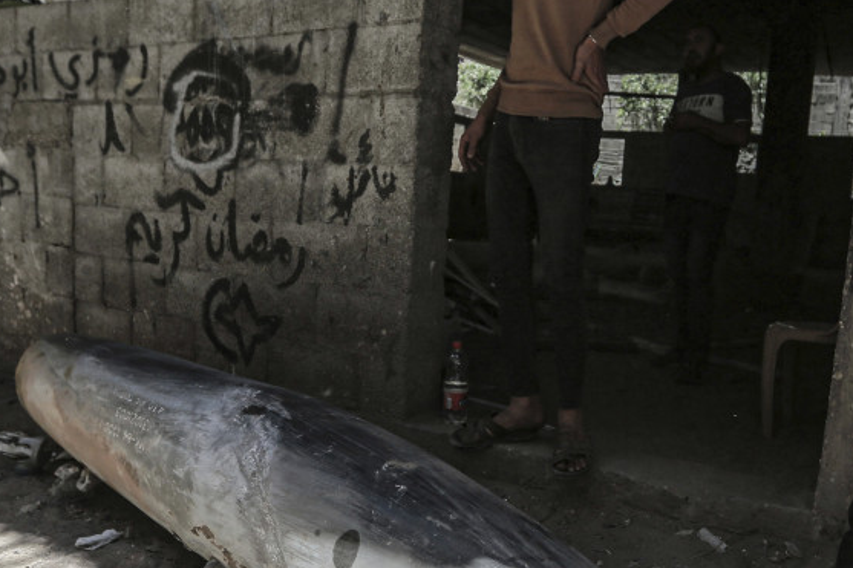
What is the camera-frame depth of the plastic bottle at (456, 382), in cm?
331.3
